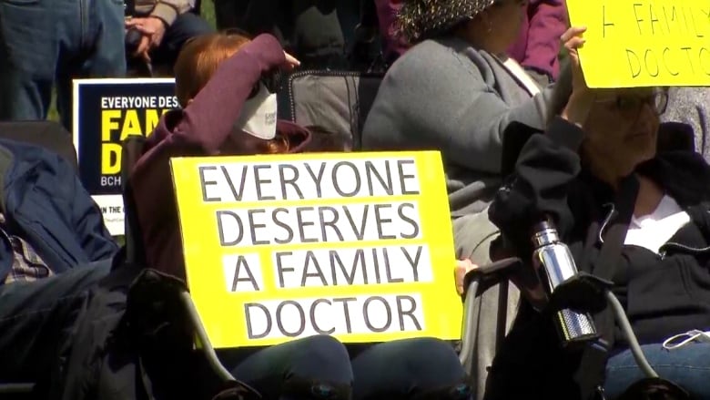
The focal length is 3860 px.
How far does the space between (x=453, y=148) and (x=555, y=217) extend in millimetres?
1760

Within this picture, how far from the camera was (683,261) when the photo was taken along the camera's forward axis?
10320 mm

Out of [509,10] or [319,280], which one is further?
[509,10]

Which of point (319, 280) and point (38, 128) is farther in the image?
point (38, 128)

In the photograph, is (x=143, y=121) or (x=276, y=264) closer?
(x=276, y=264)

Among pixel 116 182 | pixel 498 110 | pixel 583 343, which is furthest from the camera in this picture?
pixel 116 182

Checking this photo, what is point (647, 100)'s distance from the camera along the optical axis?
1058 cm

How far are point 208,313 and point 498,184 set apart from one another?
2042 millimetres

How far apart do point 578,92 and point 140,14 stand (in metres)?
7.35

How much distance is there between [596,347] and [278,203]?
953mm

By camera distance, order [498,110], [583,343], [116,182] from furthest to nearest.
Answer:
[116,182]
[498,110]
[583,343]

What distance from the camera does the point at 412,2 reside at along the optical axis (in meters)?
12.4

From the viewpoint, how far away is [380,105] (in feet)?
39.8

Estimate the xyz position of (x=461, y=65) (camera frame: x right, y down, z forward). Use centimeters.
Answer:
(33, -42, 1193)

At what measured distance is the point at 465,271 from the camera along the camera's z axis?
10367mm

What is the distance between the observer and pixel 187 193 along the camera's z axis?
10.0m

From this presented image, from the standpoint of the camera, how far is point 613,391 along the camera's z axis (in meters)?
9.91

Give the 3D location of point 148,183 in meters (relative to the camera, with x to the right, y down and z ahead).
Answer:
(-0.55, -0.04, 10.24)

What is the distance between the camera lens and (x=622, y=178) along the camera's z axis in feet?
34.6

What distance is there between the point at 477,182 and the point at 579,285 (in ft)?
7.20

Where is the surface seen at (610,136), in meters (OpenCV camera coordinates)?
(0.69, -0.17, 10.49)

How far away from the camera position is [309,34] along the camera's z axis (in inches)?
661

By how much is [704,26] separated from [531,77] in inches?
81.7
